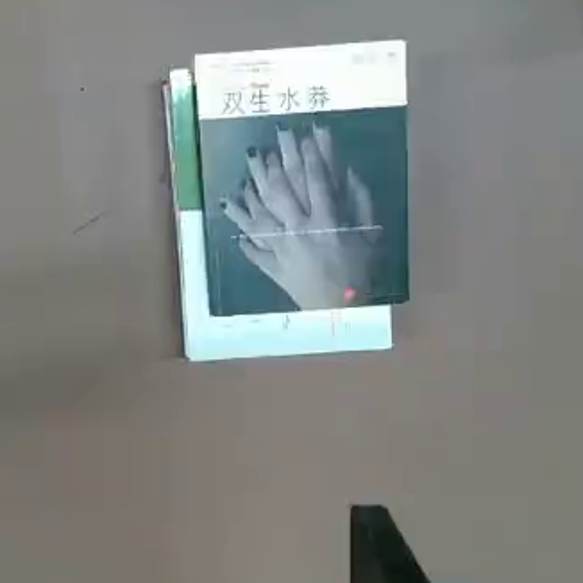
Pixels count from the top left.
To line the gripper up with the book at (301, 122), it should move 0.09 meters right and 0.12 meters up.
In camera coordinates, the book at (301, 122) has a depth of 0.54 meters.
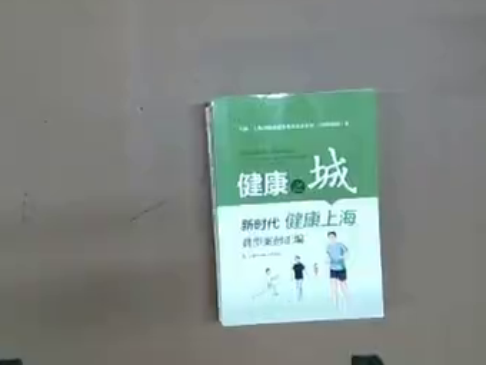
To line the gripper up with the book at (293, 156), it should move 0.08 meters right and 0.02 meters up.
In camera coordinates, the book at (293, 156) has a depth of 0.57 meters.
